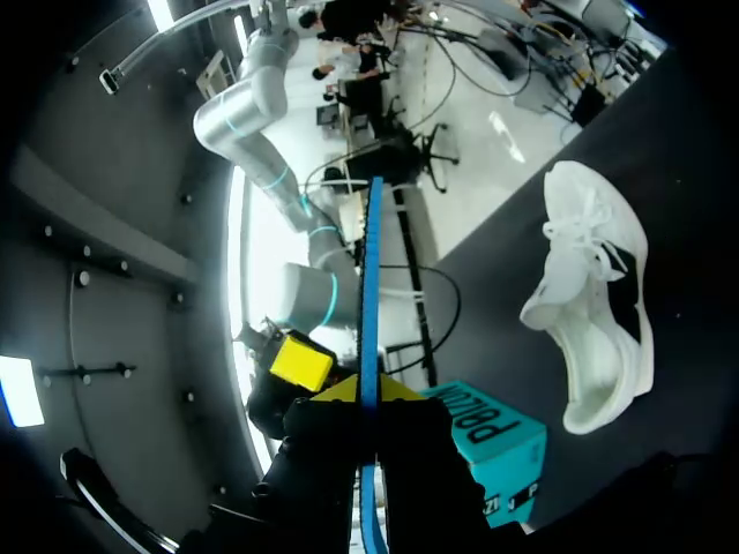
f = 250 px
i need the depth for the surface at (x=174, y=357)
88.8 in.
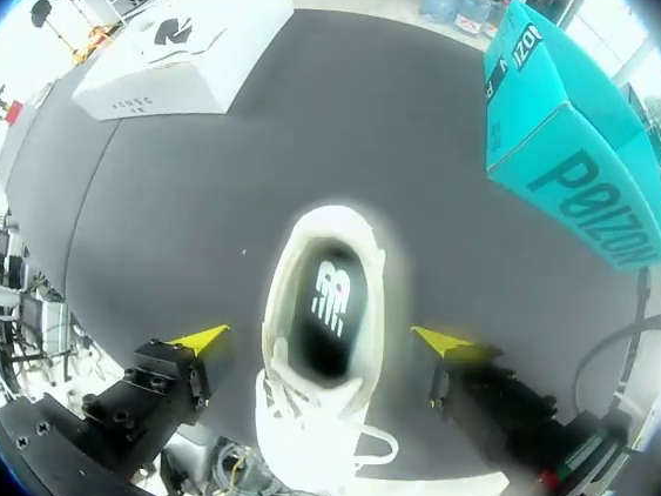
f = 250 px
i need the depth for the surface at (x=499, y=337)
8.9 in.
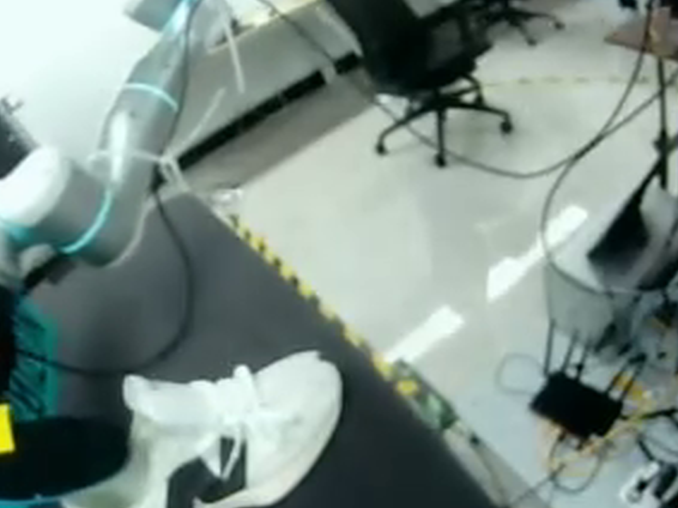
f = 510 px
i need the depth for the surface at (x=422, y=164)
90.4 in.
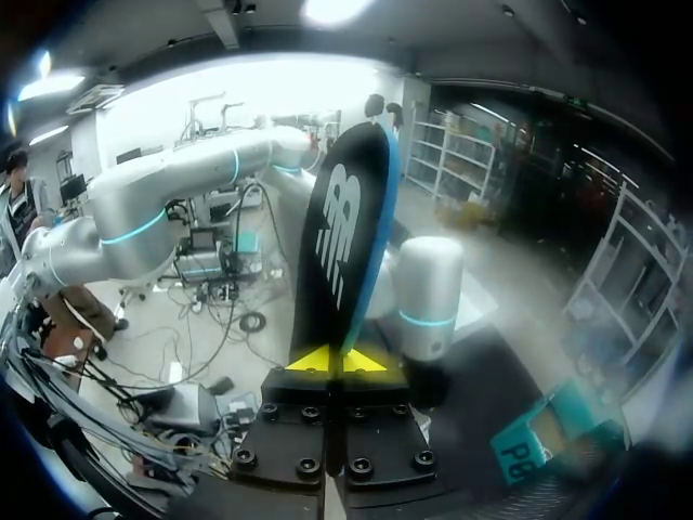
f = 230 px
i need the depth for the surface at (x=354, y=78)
139.6 in.
